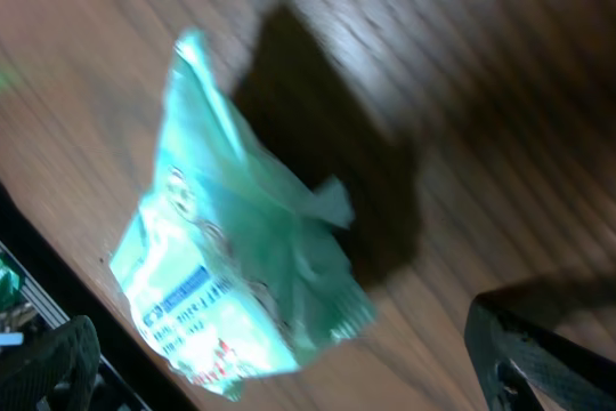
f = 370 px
end effector aim correction toward the snack bag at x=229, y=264	left: 0.4 inches and up: 0.9 inches
the snack bag depth from viewpoint	3.3 inches
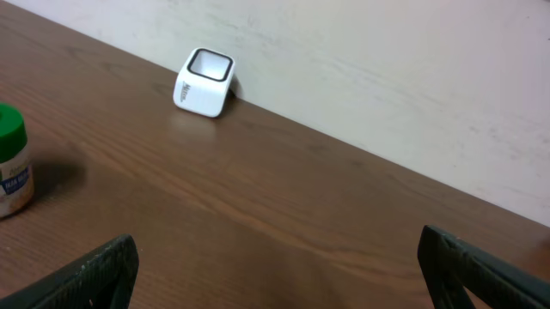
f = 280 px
the labelled container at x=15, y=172 depth from viewpoint	9.2 inches
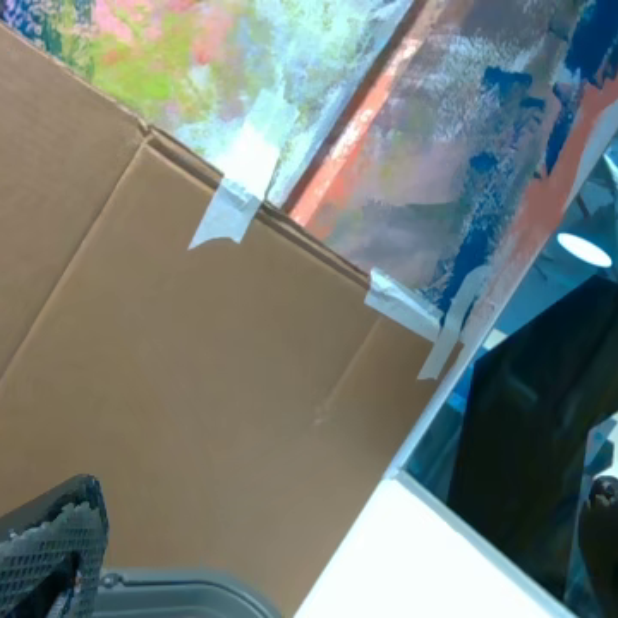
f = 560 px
the taped cardboard box at x=14, y=359 depth from viewpoint	17.9 inches
